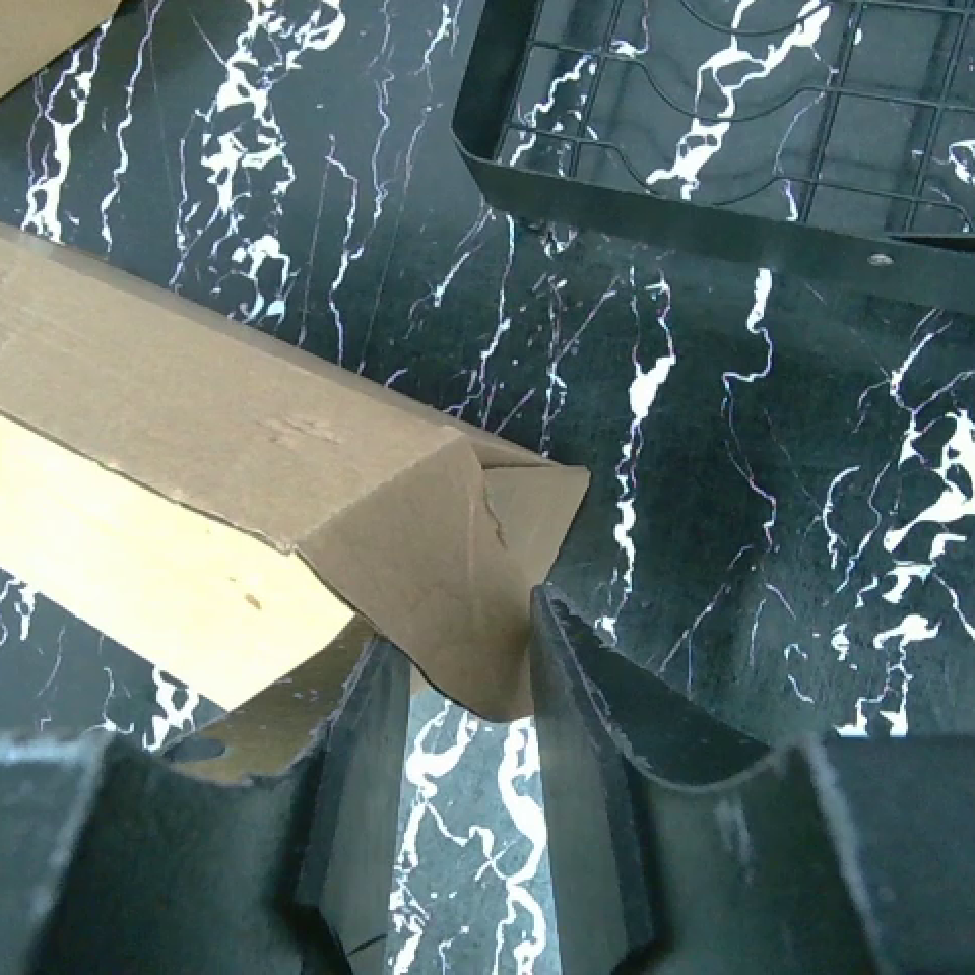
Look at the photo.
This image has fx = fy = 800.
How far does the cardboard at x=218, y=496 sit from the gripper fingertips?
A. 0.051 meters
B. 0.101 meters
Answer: A.
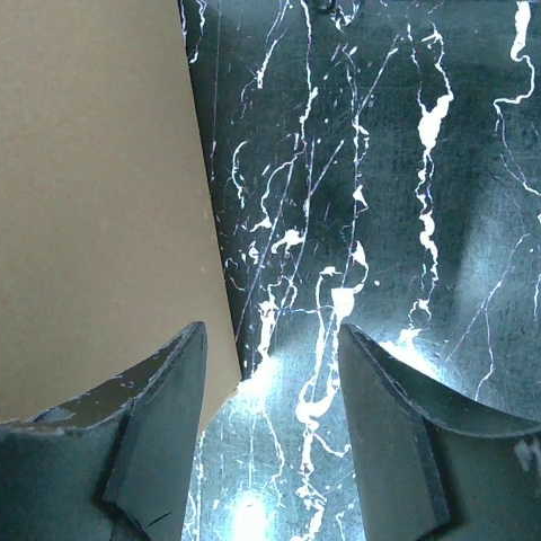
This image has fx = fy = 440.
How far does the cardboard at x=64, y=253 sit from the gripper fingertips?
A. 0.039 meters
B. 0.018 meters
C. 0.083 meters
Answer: C.
